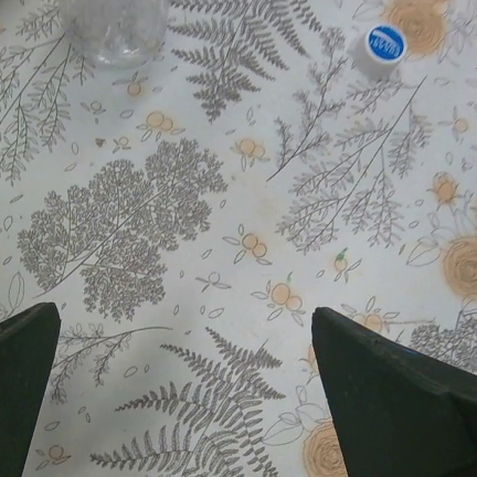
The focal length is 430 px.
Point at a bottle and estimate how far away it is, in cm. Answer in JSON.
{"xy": [116, 30], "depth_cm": 27.6}
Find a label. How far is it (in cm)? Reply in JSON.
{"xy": [387, 41], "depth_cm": 27.7}
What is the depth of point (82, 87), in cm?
26.8
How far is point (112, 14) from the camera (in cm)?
27.7
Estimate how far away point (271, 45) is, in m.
0.285
